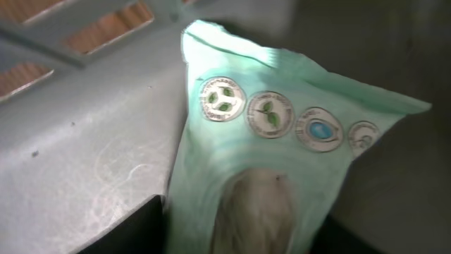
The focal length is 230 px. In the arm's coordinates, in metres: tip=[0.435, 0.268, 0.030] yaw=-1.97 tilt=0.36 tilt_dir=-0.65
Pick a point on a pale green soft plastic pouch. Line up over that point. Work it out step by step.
Pale green soft plastic pouch: pixel (284, 117)
Going straight down, the gripper lands at: (225, 208)
Gap right in the picture ≈ 0.017 m
Gap up in the picture ≈ 0.040 m
Picture right, in the arm's axes = (cos(yaw), sin(yaw)) = (cos(-1.97), sin(-1.97)) = (-0.389, -0.921)
Picture up, in the arm's axes = (-sin(yaw), cos(yaw)) = (0.921, -0.389)
Move = gap right × picture right + gap up × picture up = 0.017 × (-0.389, -0.921) + 0.040 × (0.921, -0.389) = (0.030, -0.031) m
New position = tip + move = (0.435, 0.268) + (0.030, -0.031) = (0.465, 0.237) m
Length of the move = √(0.030² + (-0.031)²) = 0.043 m
Lined up before moving (within 0.02 m)? 0.043 ≥ 0.02, so no
